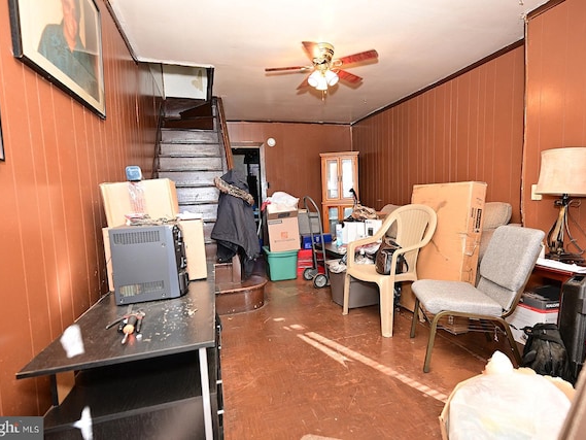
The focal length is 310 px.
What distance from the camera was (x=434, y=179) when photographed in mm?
4181

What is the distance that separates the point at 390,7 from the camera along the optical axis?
2382 millimetres

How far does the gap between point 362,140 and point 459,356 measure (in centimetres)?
476

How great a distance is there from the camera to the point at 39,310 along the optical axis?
1156mm

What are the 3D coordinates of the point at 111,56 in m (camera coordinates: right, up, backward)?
(-1.36, 1.23, -2.34)

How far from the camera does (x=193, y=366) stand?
1.37m

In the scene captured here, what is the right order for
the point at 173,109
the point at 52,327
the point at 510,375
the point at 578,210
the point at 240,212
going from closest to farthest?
1. the point at 510,375
2. the point at 52,327
3. the point at 578,210
4. the point at 240,212
5. the point at 173,109

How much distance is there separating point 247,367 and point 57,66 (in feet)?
6.74

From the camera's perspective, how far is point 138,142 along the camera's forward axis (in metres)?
3.11

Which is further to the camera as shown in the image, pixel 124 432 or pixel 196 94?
pixel 196 94

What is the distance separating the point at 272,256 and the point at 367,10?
3072 mm

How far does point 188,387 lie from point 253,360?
118 centimetres

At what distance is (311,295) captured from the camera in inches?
148

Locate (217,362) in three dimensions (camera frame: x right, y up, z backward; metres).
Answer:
(-0.39, -0.75, -1.62)

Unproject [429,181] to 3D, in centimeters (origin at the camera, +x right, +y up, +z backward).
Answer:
(194, 54, -426)

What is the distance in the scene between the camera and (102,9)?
2.18 meters

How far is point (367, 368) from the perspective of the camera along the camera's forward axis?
2.13 m

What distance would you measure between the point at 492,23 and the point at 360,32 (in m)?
1.13

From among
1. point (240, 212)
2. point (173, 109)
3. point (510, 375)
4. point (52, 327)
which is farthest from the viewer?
point (173, 109)

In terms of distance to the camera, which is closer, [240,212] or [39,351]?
[39,351]

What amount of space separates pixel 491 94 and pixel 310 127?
3.68 meters

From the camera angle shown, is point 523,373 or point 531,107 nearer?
point 523,373

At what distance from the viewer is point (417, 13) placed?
2.47 meters
